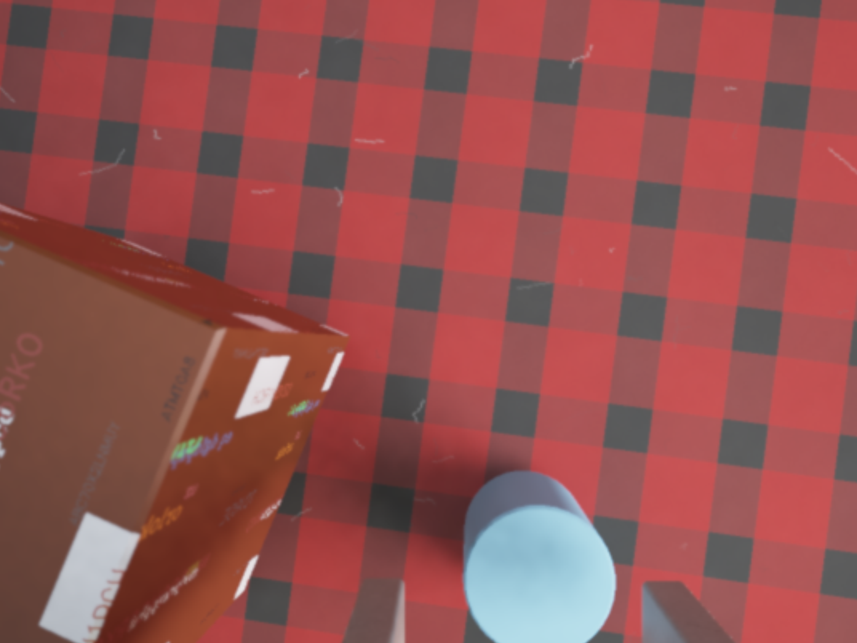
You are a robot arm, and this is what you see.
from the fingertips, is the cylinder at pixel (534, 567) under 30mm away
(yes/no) Yes.
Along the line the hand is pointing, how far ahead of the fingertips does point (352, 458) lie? 54mm in the pointing direction.
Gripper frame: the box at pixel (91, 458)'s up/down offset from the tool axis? Should be 36mm up.
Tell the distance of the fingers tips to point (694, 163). Something like 123mm.
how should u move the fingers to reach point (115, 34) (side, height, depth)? Travel 110mm to the left, 137mm up and 61mm forward.
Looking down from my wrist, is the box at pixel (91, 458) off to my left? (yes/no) Yes.
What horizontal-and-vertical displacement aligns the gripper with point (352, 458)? Move 41mm to the left and 17mm up to align with point (352, 458).
